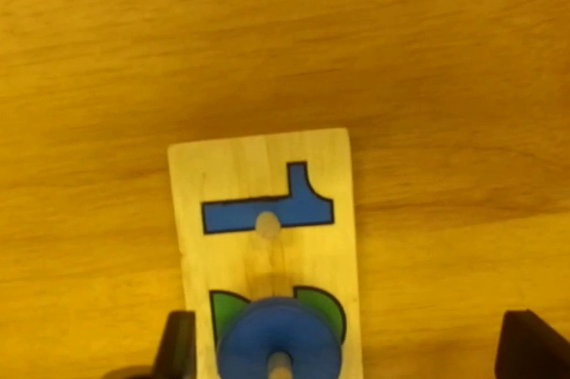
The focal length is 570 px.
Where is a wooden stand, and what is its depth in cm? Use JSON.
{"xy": [217, 173], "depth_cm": 17.3}
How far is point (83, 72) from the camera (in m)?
0.172
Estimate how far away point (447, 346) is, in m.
0.191
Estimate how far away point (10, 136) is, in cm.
17.7
